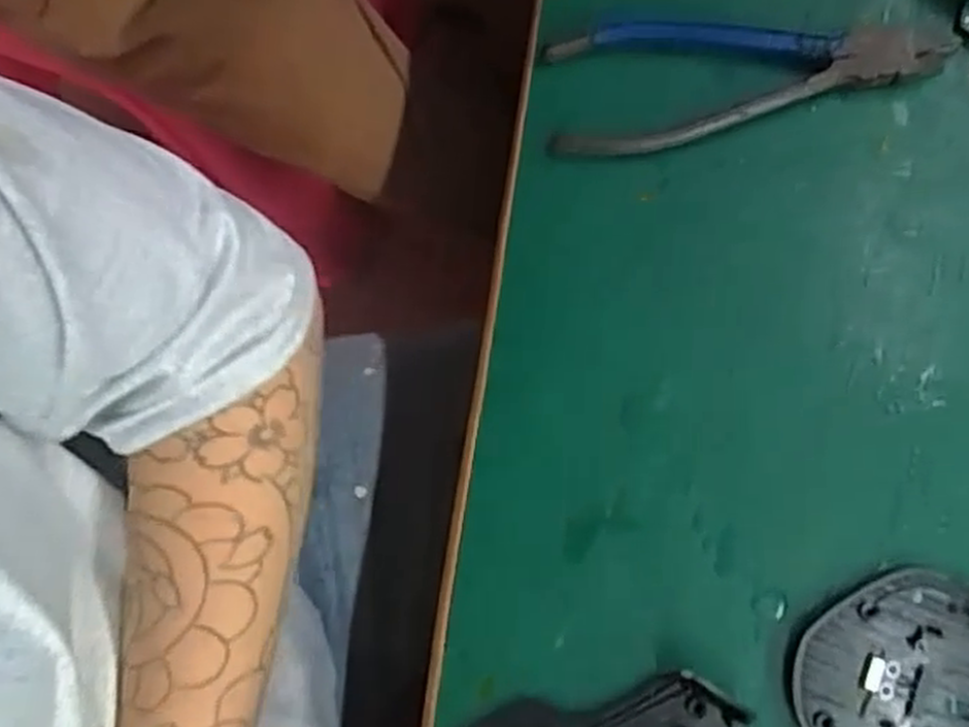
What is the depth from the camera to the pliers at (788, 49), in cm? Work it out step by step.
Edge pixels: (547, 65), (941, 31)
Physical size parallel to the image plane ~ 14.7 cm
Size in pixels = sqrt((941 - 547)**2 + (65 - 31)**2) = 395 px
Focal length ~ 810 px
Distance from the camera = focal length * physical size / size in pixels = 810 * 14.7 / 395 = 30.1 cm
